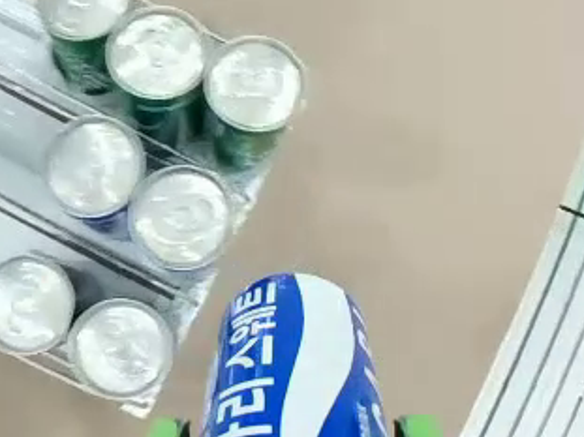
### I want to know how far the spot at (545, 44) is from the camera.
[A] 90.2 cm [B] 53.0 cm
[B]

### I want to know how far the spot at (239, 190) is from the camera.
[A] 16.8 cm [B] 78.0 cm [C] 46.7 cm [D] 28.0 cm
[C]

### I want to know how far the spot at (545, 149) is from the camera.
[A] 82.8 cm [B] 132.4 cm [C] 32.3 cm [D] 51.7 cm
[D]

